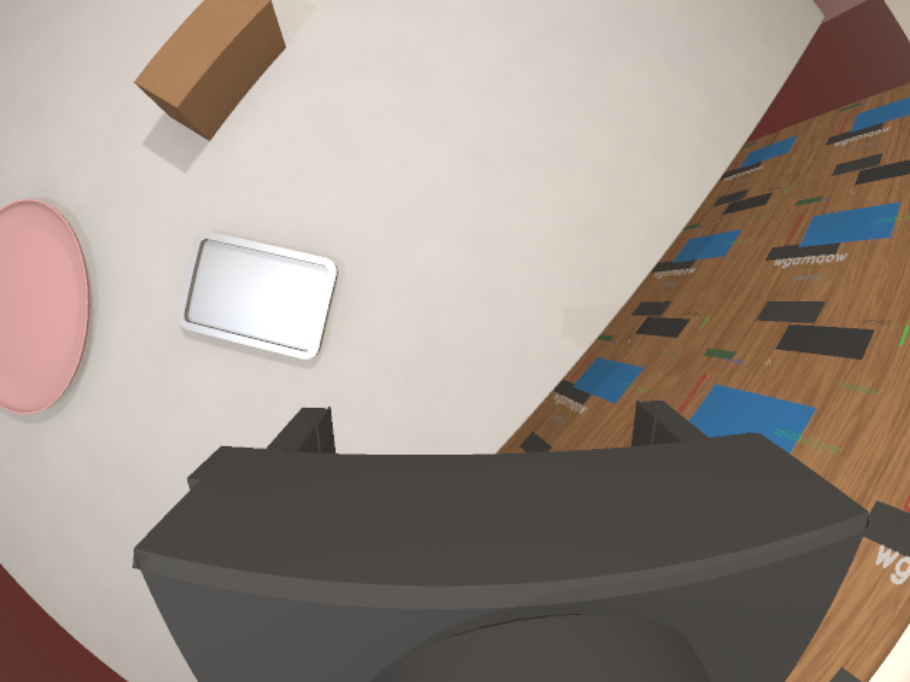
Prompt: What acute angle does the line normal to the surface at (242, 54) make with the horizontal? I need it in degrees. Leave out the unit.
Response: 0

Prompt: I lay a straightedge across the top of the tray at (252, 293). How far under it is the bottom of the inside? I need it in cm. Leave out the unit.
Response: 1.0

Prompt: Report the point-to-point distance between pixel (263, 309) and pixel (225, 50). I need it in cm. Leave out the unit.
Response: 25.3

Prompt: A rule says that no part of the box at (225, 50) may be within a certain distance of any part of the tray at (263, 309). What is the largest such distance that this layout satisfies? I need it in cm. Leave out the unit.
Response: 10.3

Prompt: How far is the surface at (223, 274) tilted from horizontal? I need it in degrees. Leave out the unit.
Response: 0

